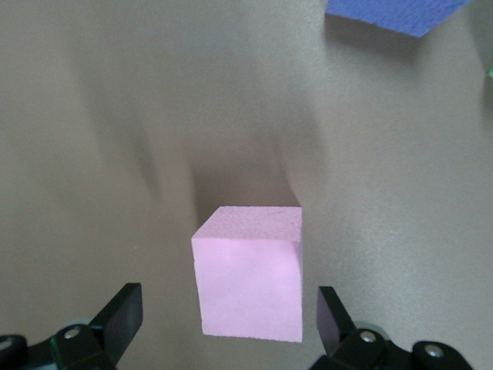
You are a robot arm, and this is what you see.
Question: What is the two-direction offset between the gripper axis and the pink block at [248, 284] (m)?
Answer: right by 0.01 and up by 0.01

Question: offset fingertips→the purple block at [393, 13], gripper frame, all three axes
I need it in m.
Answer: right by 0.09, up by 0.15 and forward by 0.01

